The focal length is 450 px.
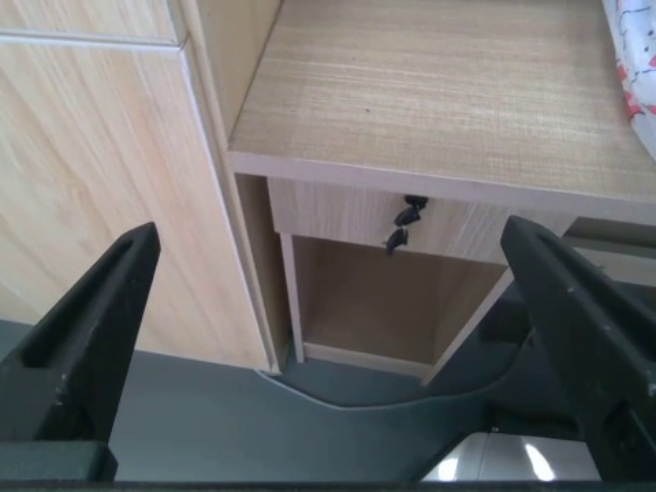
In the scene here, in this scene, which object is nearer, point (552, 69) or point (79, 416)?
point (79, 416)

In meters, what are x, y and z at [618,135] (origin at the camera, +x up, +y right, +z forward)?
(0.094, 0.247, 0.416)

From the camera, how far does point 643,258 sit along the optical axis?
0.467m

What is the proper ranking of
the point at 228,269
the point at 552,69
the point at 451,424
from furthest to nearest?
the point at 451,424
the point at 228,269
the point at 552,69

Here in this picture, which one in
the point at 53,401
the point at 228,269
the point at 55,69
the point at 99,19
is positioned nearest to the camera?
the point at 53,401

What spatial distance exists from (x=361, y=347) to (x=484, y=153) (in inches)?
22.72

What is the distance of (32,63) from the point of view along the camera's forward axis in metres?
0.319

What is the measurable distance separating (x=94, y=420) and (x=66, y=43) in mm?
312

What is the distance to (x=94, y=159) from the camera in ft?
1.328

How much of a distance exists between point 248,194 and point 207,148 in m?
0.103

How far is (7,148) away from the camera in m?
0.407

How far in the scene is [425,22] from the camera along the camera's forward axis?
1.643ft

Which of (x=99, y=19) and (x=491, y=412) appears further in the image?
(x=491, y=412)

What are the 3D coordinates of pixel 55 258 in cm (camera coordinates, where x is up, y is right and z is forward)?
(-1.9, -38.2, 60.0)

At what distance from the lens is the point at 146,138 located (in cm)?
37.4

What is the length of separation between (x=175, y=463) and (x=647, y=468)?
977 mm

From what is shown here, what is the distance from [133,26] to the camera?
28.7cm

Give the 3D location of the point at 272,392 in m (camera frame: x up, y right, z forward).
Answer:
(-0.320, -0.124, 0.974)

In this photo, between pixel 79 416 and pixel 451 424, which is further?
pixel 451 424

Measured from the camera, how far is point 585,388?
0.098 meters

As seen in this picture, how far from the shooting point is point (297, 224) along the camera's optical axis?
50.2 cm

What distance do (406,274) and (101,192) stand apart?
67.9 centimetres

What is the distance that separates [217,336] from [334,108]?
19.13 inches
